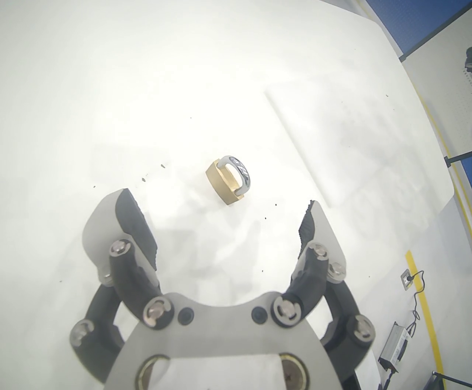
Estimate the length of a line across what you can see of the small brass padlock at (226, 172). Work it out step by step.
Actual span ≈ 4.2 cm
Edge pixels: (217, 159), (242, 197)
Span in the image = √((242 − 217)² + (197 − 159)²) = 45 px
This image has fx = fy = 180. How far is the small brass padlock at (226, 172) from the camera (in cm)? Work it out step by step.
Distance = focal length × actual span / span in the image = 180 × 4.2 / 45 = 16.8 cm
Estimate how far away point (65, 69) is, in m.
0.162
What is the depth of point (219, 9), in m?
0.255
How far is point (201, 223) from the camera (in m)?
0.181
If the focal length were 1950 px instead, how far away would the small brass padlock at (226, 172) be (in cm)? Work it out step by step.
Distance = focal length × actual span / span in the image = 1950 × 4.2 / 45 = 182.0 cm
